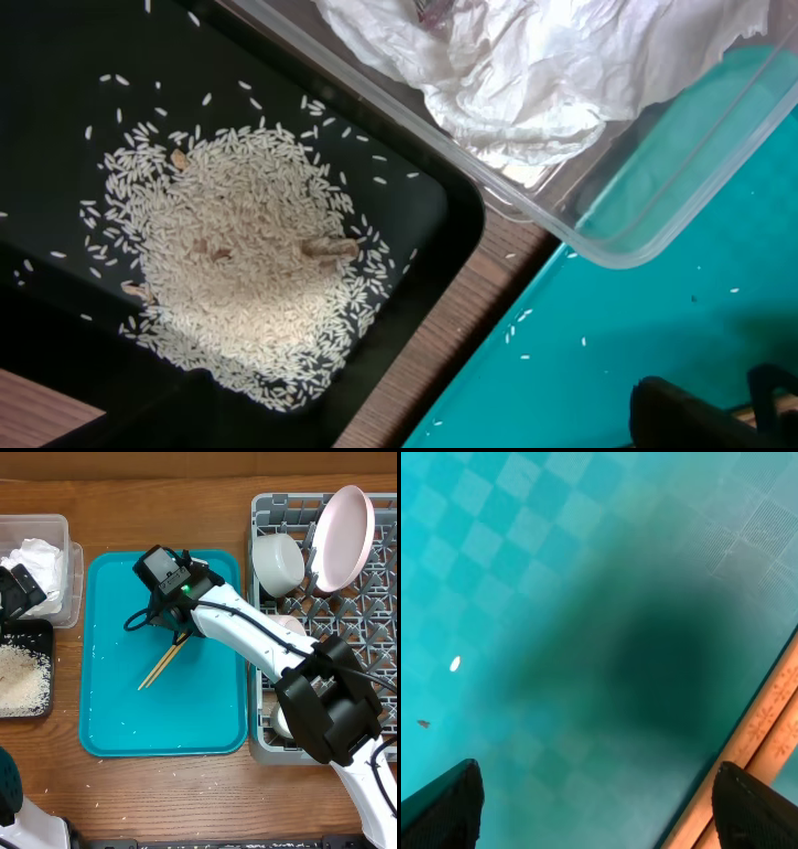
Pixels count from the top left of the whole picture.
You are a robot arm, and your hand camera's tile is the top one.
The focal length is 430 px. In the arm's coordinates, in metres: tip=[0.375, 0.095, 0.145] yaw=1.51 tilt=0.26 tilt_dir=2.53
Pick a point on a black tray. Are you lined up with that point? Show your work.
Black tray: at (55, 108)
Spot straight below the gripper: (387, 239)
Gap right in the picture ≈ -0.157 m
Gap up in the picture ≈ 0.067 m
Picture right, in the arm's axes = (cos(yaw), sin(yaw)) = (cos(1.51), sin(1.51)) = (0.061, 0.998)
Picture up, in the arm's axes = (-sin(yaw), cos(yaw)) = (-0.998, 0.061)
Move = gap right × picture right + gap up × picture up = -0.157 × (0.061, 0.998) + 0.067 × (-0.998, 0.061) = (-0.076, -0.153) m
New position = tip + move = (0.375, 0.095) + (-0.076, -0.153) = (0.299, -0.058) m
Distance to move = √((-0.076)² + (-0.153)²) = 0.171 m
Lined up (within 0.02 m)? 0.171 ≥ 0.02, so no
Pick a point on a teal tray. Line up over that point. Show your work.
Teal tray: at (638, 305)
Spot straight below the gripper: (387, 239)
Gap right in the picture ≈ 0.157 m
Gap up in the picture ≈ -0.047 m
Picture right, in the arm's axes = (cos(yaw), sin(yaw)) = (cos(1.51), sin(1.51)) = (0.061, 0.998)
Picture up, in the arm's axes = (-sin(yaw), cos(yaw)) = (-0.998, 0.061)
Move = gap right × picture right + gap up × picture up = 0.157 × (0.061, 0.998) + (-0.047) × (-0.998, 0.061) = (0.056, 0.154) m
New position = tip + move = (0.375, 0.095) + (0.056, 0.154) = (0.431, 0.249) m
Distance to move = √(0.056² + 0.154²) = 0.164 m
Lined up to begin with (within 0.02 m)? 0.164 ≥ 0.02, so no
